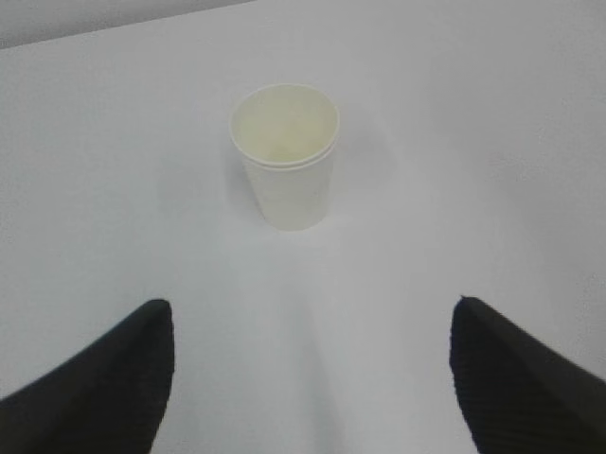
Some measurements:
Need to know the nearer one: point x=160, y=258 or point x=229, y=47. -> Point x=160, y=258.
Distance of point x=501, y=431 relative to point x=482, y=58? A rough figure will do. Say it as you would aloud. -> Forty-four centimetres.
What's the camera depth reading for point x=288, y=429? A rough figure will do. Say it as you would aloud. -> Twenty-seven centimetres.
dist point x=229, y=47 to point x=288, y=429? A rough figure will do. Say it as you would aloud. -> Thirty-eight centimetres.
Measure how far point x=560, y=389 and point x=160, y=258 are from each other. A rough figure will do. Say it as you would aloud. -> Thirty-one centimetres.
